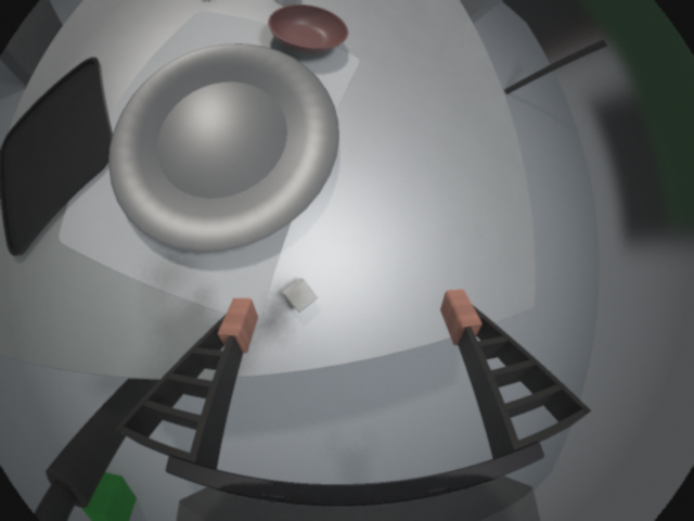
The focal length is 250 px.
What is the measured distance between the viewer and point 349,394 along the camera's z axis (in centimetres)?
98.6

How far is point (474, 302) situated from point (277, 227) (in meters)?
0.293

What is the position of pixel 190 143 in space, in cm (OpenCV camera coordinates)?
(-16.0, -11.9, 20.2)

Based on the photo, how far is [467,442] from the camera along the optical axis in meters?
1.289

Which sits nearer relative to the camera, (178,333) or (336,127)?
(178,333)

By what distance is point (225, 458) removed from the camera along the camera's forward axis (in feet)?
2.538

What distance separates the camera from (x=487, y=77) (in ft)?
1.276

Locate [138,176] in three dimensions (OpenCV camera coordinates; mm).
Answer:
(-205, -83, 176)

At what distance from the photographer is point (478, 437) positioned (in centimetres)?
133.2

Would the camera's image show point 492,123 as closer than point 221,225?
No

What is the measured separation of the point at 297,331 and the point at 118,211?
0.231 m

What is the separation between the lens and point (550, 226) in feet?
5.436

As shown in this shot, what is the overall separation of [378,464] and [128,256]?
1.454 metres

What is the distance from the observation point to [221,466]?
0.763m

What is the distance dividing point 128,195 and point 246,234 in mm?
131

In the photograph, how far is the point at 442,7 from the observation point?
14.47 inches

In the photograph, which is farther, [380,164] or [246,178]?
[380,164]
